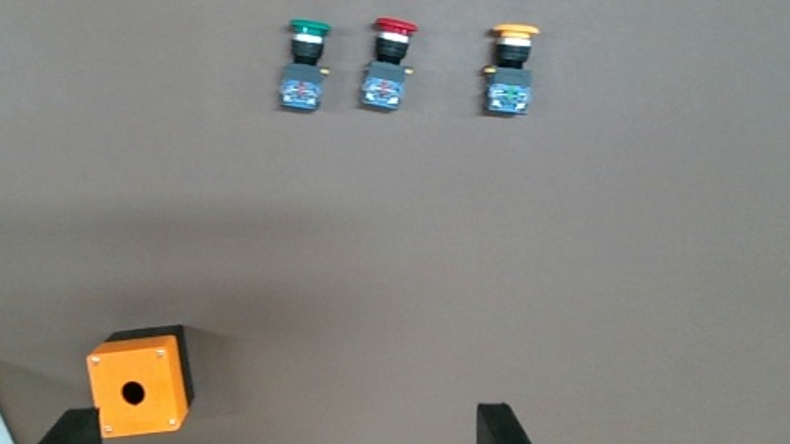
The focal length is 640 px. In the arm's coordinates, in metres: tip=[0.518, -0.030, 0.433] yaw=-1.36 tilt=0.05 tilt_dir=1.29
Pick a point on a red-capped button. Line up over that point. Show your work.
Red-capped button: pixel (390, 25)
Spot straight below the gripper: (337, 206)
Gap right in the image: about 0.049 m
Gap up in the image: about 0.162 m
Image right, in the arm's axes = (cos(yaw), sin(yaw)) = (cos(-1.36), sin(-1.36)) = (0.209, -0.978)
Image up, in the arm's axes = (-sin(yaw), cos(yaw)) = (0.978, 0.209)
Move = gap right * image right + gap up * image up = 0.049 * (0.209, -0.978) + 0.162 * (0.978, 0.209) = (0.169, -0.014) m
Goal = tip + move = (0.518, -0.030) + (0.169, -0.014) = (0.687, -0.044) m
Distance to move = sqrt(0.169^2 + (-0.014)^2) = 0.170 m
Lined up already (within 0.02 m)? 0.170 >= 0.02, so no
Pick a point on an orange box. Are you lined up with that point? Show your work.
Orange box: pixel (139, 370)
Spot straight below the gripper: (337, 206)
Gap right in the image: about -0.173 m
Gap up in the image: about -0.136 m
Image right, in the arm's axes = (cos(yaw), sin(yaw)) = (cos(-1.36), sin(-1.36)) = (0.209, -0.978)
Image up, in the arm's axes = (-sin(yaw), cos(yaw)) = (0.978, 0.209)
Move = gap right * image right + gap up * image up = -0.173 * (0.209, -0.978) + (-0.136) * (0.978, 0.209) = (-0.169, 0.141) m
Goal = tip + move = (0.518, -0.030) + (-0.169, 0.141) = (0.349, 0.111) m
Distance to move = sqrt((-0.169)^2 + 0.141^2) = 0.220 m
Lined up (within 0.02 m)? 0.220 >= 0.02, so no
